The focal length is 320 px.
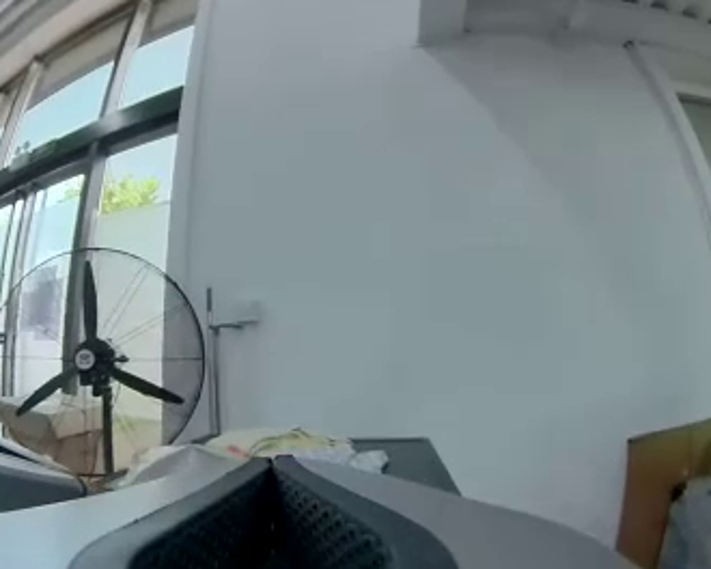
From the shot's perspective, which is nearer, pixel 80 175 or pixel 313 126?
pixel 313 126

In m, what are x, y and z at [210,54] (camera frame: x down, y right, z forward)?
(-1.199, -0.690, 1.369)

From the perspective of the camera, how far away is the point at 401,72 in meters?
1.259

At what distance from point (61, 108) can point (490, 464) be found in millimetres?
3658

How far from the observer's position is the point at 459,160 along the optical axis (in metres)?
1.171

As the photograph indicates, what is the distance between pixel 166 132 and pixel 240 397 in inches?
64.00

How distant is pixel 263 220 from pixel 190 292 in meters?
0.394

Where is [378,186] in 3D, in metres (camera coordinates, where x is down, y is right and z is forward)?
(-0.351, 0.087, 1.167)

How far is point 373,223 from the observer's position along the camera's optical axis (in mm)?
1143

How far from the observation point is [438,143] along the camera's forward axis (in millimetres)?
1188

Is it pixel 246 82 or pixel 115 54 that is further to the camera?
pixel 115 54

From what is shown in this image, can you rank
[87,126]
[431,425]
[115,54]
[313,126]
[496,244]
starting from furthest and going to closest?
1. [115,54]
2. [87,126]
3. [313,126]
4. [496,244]
5. [431,425]

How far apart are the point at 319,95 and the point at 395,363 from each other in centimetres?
109.1

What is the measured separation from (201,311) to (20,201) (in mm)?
2166

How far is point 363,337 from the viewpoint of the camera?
107.3 cm

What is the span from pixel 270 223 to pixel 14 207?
2.373 metres

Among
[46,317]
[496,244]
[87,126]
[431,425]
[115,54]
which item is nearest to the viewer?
[431,425]

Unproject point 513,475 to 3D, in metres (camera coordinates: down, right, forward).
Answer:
(0.608, 0.541, 0.966)

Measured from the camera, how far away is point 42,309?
4.821ft

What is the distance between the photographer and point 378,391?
104.0cm

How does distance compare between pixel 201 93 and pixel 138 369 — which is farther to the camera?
pixel 201 93

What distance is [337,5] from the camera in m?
1.367

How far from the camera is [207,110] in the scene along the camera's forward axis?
1.292m
